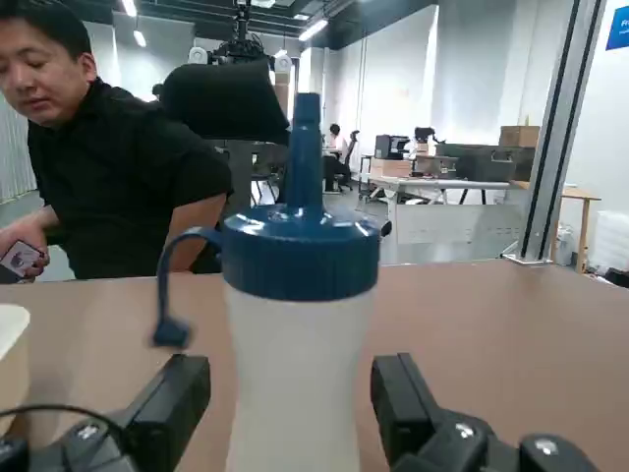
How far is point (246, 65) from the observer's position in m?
1.080

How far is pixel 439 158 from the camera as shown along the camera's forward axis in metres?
2.428

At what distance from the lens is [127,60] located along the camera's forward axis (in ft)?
17.448

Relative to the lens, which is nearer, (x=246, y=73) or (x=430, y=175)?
(x=246, y=73)

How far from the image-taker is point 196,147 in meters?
0.771

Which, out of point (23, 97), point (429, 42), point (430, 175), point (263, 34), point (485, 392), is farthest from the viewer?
point (263, 34)

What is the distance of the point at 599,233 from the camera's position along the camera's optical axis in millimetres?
2985

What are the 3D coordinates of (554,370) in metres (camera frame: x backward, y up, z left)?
(-0.334, -0.115, -0.210)

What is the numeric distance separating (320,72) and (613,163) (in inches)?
158.60

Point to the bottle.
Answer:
(296, 374)

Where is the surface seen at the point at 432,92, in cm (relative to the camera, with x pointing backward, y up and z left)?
(-505.5, 196.6, -154.1)

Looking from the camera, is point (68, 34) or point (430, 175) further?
point (430, 175)

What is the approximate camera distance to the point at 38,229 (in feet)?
2.779

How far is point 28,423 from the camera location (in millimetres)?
241

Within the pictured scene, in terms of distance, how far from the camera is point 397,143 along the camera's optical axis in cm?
240.3

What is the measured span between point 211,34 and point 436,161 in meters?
4.537

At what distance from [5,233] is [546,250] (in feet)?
3.516

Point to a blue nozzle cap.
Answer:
(300, 247)

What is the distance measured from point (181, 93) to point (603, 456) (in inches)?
44.50
